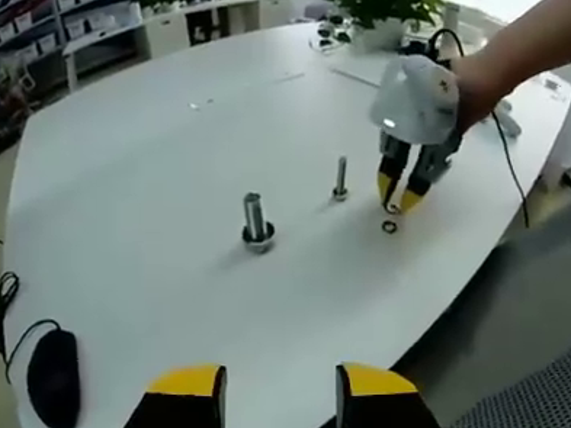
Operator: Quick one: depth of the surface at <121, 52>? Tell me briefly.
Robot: 399.9 cm.
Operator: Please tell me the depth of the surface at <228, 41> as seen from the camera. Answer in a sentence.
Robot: It's roughly 105.5 cm from the lens.
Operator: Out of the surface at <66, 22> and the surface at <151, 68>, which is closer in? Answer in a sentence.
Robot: Pretty sure it's the surface at <151, 68>.
